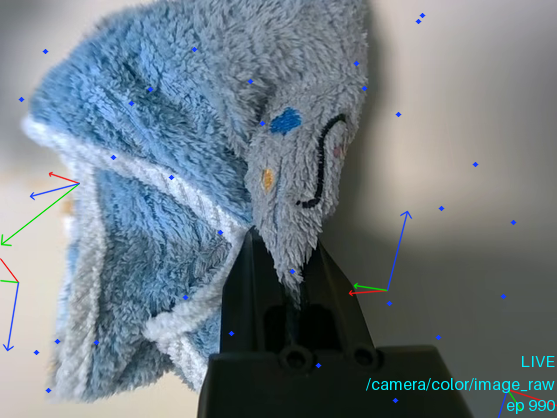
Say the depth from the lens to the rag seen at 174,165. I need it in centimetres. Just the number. 11.4
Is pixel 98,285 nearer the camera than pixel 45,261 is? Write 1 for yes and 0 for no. 1
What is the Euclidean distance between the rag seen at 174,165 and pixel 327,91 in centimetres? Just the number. 5.5
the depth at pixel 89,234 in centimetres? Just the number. 11.6
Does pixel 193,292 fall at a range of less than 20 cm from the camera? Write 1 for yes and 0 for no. 1
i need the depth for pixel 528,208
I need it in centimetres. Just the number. 12.8
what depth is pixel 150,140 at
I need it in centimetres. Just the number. 11.4
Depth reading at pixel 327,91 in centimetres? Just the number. 10.8
